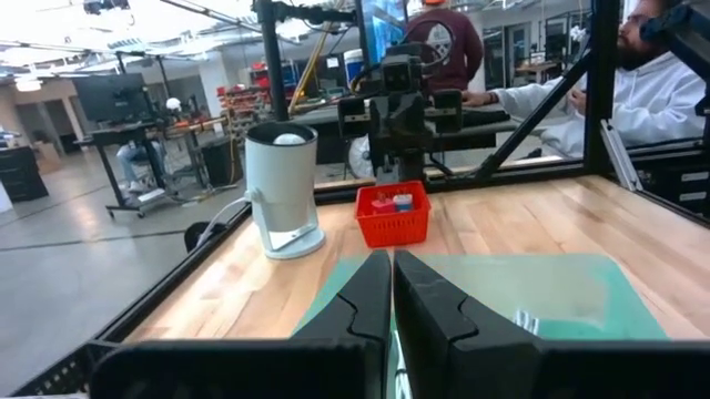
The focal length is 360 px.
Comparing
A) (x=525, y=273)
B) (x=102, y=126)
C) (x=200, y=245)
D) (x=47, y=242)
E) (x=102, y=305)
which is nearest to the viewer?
(x=525, y=273)

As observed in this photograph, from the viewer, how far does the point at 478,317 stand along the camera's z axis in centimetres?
6.5

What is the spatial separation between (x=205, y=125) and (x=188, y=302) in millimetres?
3477

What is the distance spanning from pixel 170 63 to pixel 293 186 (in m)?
3.935

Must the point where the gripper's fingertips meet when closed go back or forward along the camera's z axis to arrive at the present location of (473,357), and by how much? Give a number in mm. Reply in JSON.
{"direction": "back", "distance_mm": 59}

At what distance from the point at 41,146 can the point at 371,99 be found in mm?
4834

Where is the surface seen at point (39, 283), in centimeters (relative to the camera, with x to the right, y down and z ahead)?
(-190.1, 47.9, 211.9)

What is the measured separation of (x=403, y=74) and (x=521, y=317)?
328 mm

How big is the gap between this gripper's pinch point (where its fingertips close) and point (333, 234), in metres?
0.368

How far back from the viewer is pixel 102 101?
10.100 feet

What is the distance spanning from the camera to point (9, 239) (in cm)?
281.9

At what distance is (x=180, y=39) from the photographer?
11.824ft

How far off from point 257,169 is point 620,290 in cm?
39.8

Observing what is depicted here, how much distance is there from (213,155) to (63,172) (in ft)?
7.504

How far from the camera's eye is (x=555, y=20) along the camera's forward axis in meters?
2.961

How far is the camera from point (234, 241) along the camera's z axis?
49.8 centimetres

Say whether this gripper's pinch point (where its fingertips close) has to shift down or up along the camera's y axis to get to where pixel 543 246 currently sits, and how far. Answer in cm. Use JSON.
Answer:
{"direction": "down", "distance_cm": 2.7}

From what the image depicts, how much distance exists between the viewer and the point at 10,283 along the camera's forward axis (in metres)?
2.186

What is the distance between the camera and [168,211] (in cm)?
291.2

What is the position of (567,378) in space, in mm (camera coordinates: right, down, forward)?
(21, 17, 35)

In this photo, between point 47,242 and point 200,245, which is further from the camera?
point 47,242

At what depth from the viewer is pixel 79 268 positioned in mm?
2222

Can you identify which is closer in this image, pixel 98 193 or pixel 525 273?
pixel 525 273

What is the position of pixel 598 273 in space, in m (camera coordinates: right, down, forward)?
(0.221, 0.065, 0.327)

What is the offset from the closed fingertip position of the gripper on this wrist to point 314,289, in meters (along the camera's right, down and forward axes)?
(-0.055, 0.071, 0.263)

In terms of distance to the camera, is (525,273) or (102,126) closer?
(525,273)

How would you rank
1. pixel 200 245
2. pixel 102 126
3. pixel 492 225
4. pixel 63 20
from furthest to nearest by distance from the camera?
pixel 63 20, pixel 102 126, pixel 200 245, pixel 492 225
